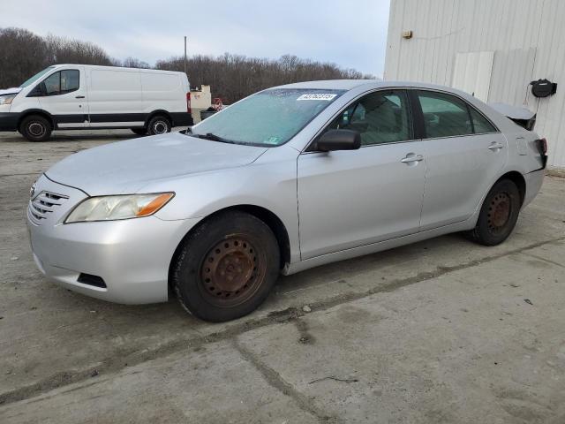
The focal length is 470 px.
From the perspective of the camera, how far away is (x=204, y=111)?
574cm

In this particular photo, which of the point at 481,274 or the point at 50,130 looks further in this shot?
the point at 50,130

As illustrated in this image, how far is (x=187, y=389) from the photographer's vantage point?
2.33 metres

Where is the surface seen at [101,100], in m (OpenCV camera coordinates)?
(-4.80, -2.97, 12.51)

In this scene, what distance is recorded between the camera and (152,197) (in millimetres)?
2578

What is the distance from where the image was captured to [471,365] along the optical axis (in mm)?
2592

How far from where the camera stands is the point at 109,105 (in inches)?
497

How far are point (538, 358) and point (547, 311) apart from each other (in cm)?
74

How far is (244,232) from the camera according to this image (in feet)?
9.42

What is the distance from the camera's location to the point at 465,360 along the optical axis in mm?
2635

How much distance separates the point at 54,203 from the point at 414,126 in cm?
267

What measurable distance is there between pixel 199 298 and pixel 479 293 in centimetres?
210

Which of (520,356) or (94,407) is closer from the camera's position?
(94,407)

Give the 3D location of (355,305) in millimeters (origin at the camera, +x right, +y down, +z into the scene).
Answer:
(509, 651, 3283)

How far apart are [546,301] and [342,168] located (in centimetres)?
181

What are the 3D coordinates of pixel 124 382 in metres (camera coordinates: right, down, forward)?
(-0.80, 0.86, 2.38)

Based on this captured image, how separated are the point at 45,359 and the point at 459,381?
87.3 inches

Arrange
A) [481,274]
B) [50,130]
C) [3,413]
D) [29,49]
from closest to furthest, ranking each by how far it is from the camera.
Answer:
[3,413] < [481,274] < [50,130] < [29,49]

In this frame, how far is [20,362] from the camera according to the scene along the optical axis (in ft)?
8.29

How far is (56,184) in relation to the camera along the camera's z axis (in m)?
2.83

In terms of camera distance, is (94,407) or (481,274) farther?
(481,274)

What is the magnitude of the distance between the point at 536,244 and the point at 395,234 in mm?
1972

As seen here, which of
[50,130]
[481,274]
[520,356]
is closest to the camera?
[520,356]
